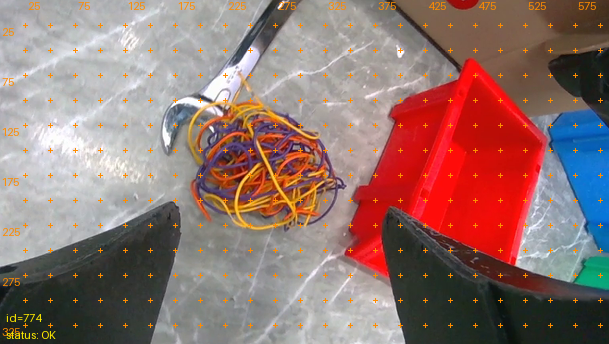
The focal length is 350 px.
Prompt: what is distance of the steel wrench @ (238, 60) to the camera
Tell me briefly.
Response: About 0.261 m from the camera.

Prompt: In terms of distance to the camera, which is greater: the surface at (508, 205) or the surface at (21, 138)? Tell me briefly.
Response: It would be the surface at (508, 205).

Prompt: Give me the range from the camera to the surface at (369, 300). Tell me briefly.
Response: Looks like 0.308 m.

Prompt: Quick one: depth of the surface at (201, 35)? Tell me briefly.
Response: Depth: 0.253 m.

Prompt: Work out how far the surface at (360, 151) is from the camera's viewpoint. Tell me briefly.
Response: Somewhere near 0.315 m.

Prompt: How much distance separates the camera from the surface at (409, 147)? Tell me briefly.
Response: Around 0.289 m.

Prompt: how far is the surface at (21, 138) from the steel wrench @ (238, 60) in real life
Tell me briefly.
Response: ~0.149 m

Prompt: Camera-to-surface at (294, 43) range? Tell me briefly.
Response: Close to 0.290 m.

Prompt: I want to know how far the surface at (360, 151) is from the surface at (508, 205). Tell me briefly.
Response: roughly 0.139 m

